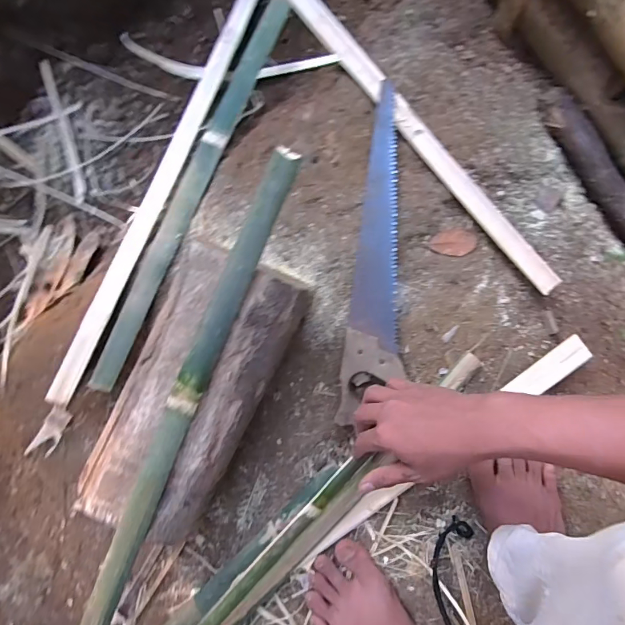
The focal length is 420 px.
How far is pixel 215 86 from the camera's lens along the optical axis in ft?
2.050

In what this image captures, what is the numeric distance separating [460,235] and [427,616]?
47.0 cm

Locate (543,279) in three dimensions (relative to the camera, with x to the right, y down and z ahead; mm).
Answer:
(273, -36, 469)

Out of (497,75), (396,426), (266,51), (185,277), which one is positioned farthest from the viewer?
(266,51)

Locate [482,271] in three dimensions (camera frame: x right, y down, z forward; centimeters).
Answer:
(21.2, -4.6, 50.1)

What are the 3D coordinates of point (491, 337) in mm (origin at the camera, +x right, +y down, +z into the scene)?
(223, 33, 490)

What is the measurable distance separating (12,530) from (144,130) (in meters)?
0.558

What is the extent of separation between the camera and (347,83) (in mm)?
543

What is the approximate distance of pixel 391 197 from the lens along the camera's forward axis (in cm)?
50.4

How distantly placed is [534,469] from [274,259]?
39.8cm

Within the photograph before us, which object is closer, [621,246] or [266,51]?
[621,246]

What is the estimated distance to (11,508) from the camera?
556 millimetres

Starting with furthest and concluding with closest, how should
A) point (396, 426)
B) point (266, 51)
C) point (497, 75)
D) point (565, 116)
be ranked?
point (266, 51) > point (497, 75) > point (565, 116) > point (396, 426)

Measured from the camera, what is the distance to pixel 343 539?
18.69 inches

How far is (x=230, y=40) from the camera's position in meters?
0.648

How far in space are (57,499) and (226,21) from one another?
676 millimetres

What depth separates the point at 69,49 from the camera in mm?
661

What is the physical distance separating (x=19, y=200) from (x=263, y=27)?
0.414 m

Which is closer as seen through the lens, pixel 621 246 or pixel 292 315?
pixel 292 315

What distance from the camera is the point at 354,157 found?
527mm

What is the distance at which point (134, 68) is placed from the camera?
0.680m

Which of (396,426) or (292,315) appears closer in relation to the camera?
(396,426)

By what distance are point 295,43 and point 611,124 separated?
0.440 meters
